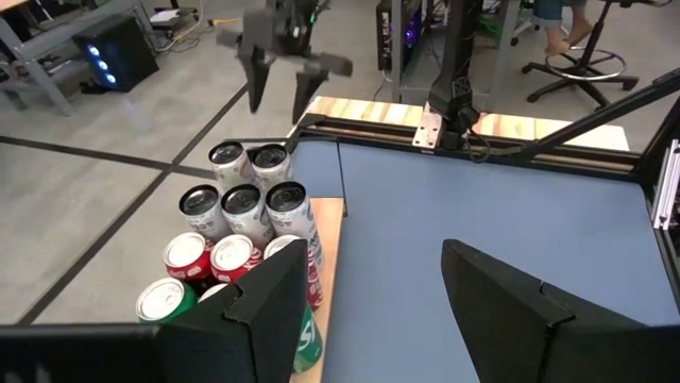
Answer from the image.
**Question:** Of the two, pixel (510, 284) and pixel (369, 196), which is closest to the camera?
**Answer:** pixel (510, 284)

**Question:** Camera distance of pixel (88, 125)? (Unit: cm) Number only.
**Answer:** 247

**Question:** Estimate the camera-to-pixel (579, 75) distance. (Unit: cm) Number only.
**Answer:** 219

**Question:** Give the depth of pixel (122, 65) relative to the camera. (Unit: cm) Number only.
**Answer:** 251

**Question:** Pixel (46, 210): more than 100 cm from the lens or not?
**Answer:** yes

